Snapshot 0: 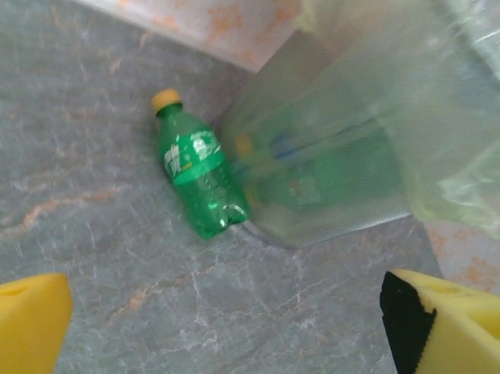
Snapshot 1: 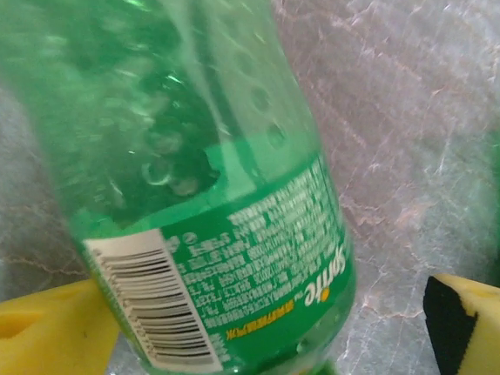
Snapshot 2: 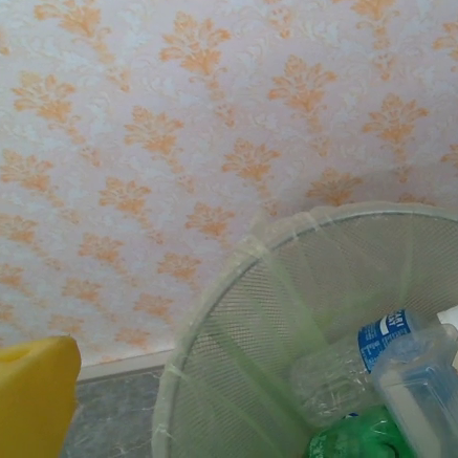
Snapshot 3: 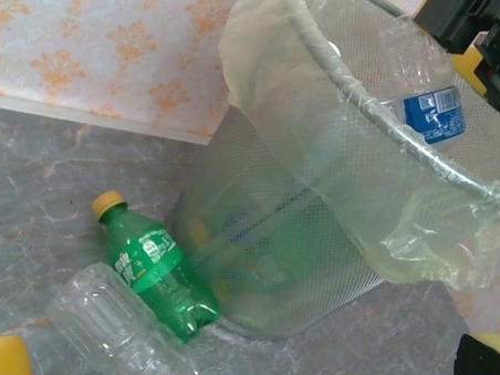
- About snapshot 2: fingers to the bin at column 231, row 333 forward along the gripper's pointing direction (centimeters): 16.9
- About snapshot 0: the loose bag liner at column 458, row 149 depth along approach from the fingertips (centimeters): 13.9
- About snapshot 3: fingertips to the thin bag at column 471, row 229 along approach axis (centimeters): 17.0
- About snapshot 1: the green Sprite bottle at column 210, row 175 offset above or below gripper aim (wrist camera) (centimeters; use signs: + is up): 4.3
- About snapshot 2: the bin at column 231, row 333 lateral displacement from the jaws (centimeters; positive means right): -4.2
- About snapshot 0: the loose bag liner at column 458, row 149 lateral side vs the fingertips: right
